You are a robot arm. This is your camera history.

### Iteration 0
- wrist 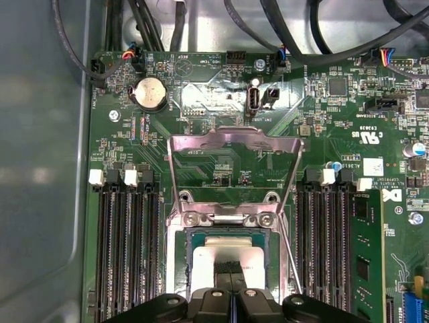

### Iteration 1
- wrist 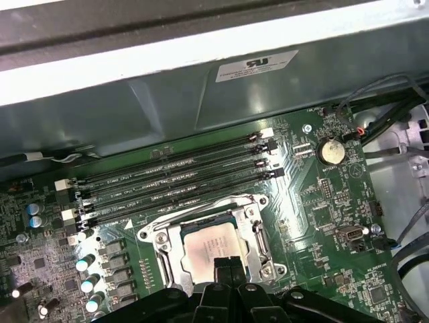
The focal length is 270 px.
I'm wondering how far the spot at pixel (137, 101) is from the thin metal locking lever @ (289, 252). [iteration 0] 5.3 inches
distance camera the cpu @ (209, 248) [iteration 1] 7.7 inches
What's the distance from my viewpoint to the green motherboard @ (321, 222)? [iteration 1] 8.5 inches
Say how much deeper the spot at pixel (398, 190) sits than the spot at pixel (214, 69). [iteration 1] 5.8 inches
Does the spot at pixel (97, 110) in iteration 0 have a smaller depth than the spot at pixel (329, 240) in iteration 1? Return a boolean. true
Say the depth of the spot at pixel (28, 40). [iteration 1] 2.1 inches
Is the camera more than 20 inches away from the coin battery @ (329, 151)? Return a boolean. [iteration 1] false
